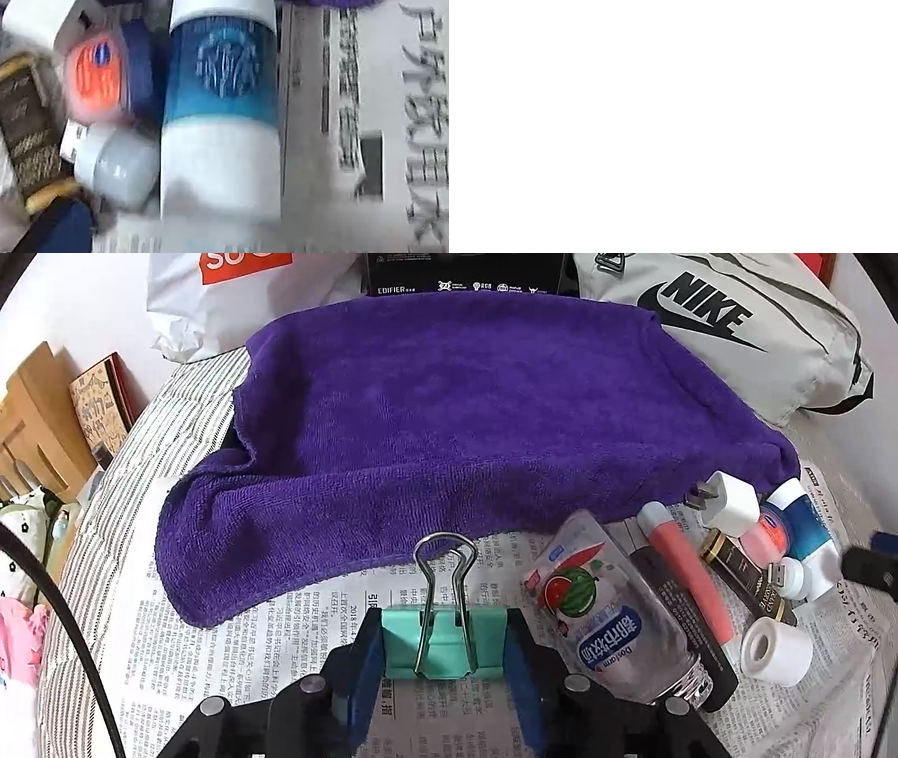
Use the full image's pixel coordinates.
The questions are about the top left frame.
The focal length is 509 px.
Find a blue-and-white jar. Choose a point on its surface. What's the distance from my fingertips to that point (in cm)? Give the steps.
Where the fingertips would meet: at (303, 199), depth ≈ 12.9 cm
Blue-and-white jar: at (223, 100), depth ≈ 14.4 cm
Forward = object depth − fingertip depth = 14.4 − 12.9 = 1.5 cm
Right of the fingertips ≈ -2.3 cm
Down from the fingertips ≈ -2.5 cm
Distance = √(forward² + right² + down²) = √(1.5² + (-2.3)² + (-2.5)²) = 3.7 cm
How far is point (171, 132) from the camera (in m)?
0.15
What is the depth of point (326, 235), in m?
0.16
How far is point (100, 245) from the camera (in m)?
0.16
